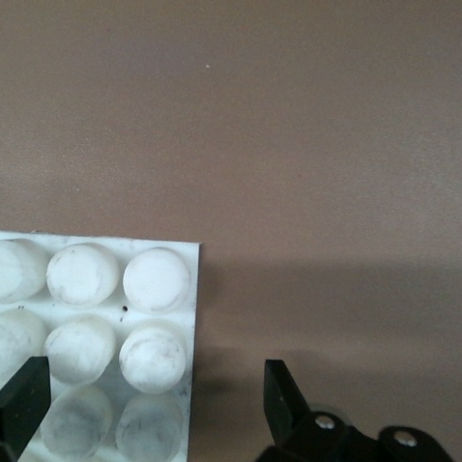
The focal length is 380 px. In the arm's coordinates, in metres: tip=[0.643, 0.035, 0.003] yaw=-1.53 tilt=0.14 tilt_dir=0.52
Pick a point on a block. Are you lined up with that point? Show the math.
Block: at (112, 326)
Spot straight below the gripper: (160, 367)
Offset right in the picture ~ -0.022 m
Offset up in the picture ~ 0.017 m
Picture right, in the arm's axes = (cos(yaw), sin(yaw)) = (cos(-1.53), sin(-1.53)) = (0.041, -0.999)
Picture up, in the arm's axes = (-sin(yaw), cos(yaw)) = (0.999, 0.041)
Move = offset right * picture right + offset up * picture up = -0.022 * (0.041, -0.999) + 0.017 * (0.999, 0.041) = (0.016, 0.023) m
Goal = tip + move = (0.643, 0.035) + (0.016, 0.023) = (0.659, 0.058) m
Length of the move = sqrt(0.016**2 + 0.023**2) = 0.028 m
Lined up (within 0.02 m)? 0.028 >= 0.02, so no
